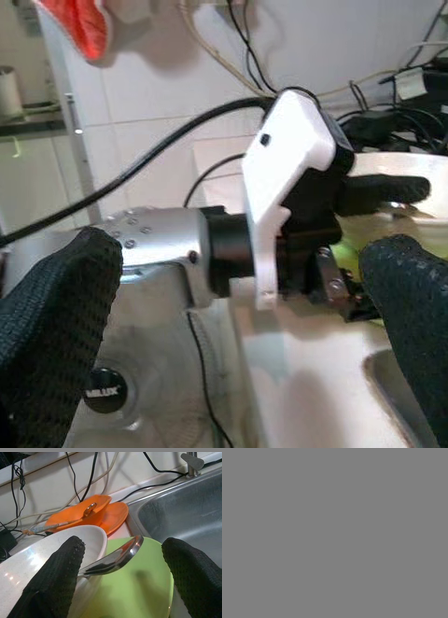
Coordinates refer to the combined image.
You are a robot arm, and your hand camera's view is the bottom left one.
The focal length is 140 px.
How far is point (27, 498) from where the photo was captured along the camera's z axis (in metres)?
0.503

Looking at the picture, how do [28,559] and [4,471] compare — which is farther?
[4,471]

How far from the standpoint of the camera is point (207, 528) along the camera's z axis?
0.459m

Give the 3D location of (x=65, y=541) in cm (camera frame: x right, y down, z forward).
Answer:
(-3.1, 0.5, 9.4)

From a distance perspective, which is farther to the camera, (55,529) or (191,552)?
(55,529)

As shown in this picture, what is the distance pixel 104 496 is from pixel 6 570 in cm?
28.7

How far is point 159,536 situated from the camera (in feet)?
1.434

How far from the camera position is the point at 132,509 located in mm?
391

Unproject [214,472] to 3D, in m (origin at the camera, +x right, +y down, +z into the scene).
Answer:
(0.309, -0.189, 0.416)

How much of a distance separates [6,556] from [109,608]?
34.5cm

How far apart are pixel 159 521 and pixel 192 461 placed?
0.624 feet

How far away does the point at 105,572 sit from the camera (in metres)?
0.066

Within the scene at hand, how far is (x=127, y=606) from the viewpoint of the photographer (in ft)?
0.456

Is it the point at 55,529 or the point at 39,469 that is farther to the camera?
the point at 39,469

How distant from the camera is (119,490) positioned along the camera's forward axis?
508mm

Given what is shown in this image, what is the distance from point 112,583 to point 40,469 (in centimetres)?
46.8

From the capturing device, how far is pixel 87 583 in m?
0.098

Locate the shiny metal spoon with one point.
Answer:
[114,557]
